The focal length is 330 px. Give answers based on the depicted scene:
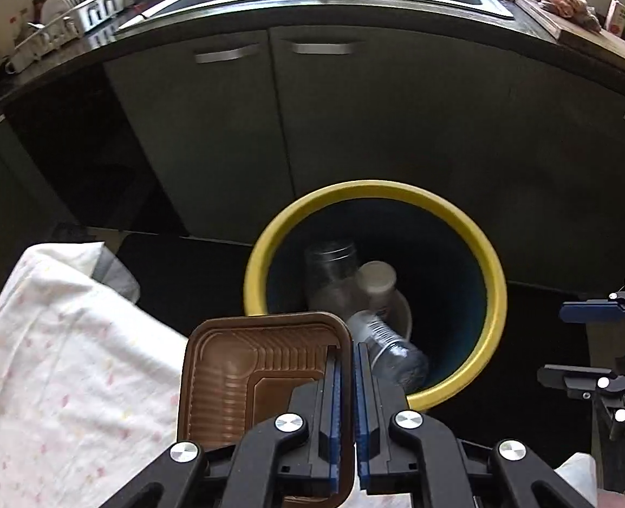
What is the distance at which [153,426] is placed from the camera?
181 millimetres

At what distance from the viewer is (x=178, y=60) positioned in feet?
1.725

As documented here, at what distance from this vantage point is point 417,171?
64.8 cm

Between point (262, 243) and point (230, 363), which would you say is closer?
point (230, 363)

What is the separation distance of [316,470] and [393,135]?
60.9 cm

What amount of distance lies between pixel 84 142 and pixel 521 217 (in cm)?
117.4

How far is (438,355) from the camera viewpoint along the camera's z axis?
33.2cm

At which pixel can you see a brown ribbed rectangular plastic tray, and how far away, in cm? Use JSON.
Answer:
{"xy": [258, 369], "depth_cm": 13.1}

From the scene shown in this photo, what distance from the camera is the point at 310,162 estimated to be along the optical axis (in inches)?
27.52

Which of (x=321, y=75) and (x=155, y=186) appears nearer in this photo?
(x=321, y=75)

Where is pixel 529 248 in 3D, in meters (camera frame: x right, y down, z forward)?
(0.565, -0.022, 0.742)

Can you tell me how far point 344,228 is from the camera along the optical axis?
0.364 metres

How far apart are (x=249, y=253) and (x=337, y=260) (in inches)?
30.24

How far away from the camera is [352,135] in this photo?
610 millimetres

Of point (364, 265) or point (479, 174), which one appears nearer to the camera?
point (364, 265)

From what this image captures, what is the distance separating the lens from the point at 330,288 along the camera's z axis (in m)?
0.346

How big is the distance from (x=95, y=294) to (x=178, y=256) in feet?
2.960

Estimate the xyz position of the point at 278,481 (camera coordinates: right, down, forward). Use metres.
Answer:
(-0.008, 0.049, 0.060)
